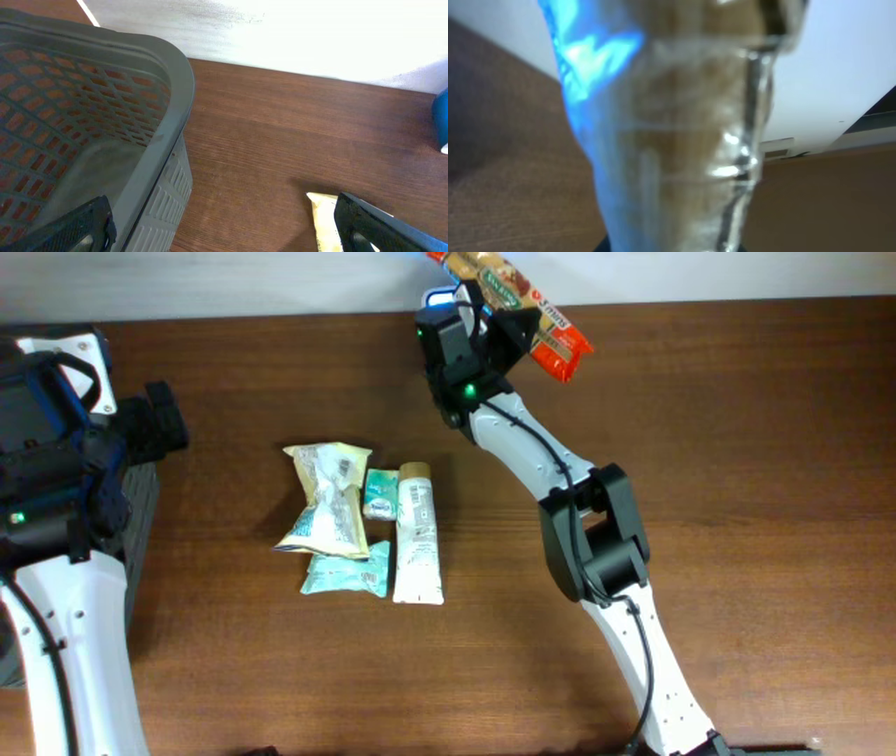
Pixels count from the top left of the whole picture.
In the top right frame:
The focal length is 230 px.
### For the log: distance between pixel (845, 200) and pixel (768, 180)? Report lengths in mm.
about 192 mm

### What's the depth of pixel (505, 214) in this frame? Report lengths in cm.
about 16.5 cm

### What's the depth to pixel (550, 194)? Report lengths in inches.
about 8.1 in

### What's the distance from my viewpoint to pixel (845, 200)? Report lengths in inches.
about 23.3 in

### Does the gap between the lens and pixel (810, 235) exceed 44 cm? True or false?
true

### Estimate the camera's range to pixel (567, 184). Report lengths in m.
about 0.225 m

